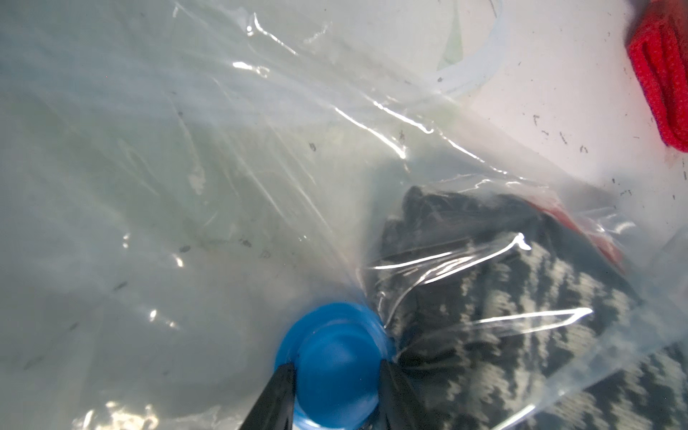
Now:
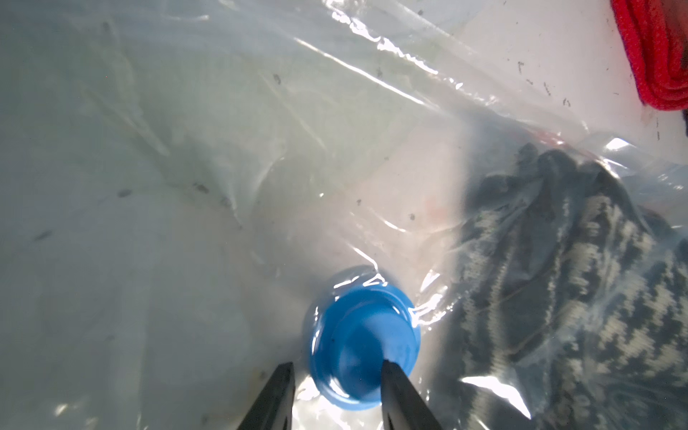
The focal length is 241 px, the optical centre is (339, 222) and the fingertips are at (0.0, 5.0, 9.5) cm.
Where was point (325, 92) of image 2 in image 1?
[353, 155]
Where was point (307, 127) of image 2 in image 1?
[337, 186]
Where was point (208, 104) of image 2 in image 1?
[254, 172]
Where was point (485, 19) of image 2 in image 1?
[500, 79]
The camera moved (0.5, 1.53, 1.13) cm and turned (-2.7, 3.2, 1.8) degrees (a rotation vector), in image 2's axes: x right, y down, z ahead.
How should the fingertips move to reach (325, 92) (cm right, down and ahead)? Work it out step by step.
Match in image 1: (353, 155)
Lens distortion: small
Without the rotation = (353, 155) rotated by (2.7, -3.2, -1.8) degrees = (337, 142)
Shift in y = 142 − 92 = 50 px
Pixels from centre = 142 − 222 = -80 px
Depth = (focal length × move down − pixels from centre × move ahead) ÷ shift = (241 × 1.53 − (-80) × 1.13) ÷ 50 = (368.73 − (-90.4)) ÷ 50 = 459.13 ÷ 50 = 9.2 cm
Right of the camera ≈ -0.5 cm
Down from the camera ≈ -4.7 cm
From the fingertips = (right, down, depth) − fingertips = (-0.5, -4.7, 9.2) − (0.0, 5.0, 9.5) = (-0.5, -9.7, -0.3) cm
Would closing now pinch that exact spot? no
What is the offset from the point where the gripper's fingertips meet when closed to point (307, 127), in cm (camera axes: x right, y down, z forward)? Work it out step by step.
Match in image 1: (337, 186)
Lens distortion: small
Without the rotation = (337, 186) rotated by (2.7, -3.2, -1.8) degrees = (322, 175)
Shift in y = 175 − 127 = 48 px
Pixels from centre = 175 − 222 = -47 px
Depth = (focal length × move down − pixels from centre × move ahead) ÷ shift = (241 × 1.53 − (-47) × 1.13) ÷ 48 = (368.73 − (-53.11)) ÷ 48 = 421.84 ÷ 48 = 8.8 cm
Right of the camera ≈ -1.1 cm
Down from the camera ≈ -3.3 cm
From the fingertips = (right, down, depth) − fingertips = (-1.1, -3.3, 8.8) − (0.0, 5.0, 9.5) = (-1.1, -8.3, -0.7) cm
Would closing now pinch that exact spot? no
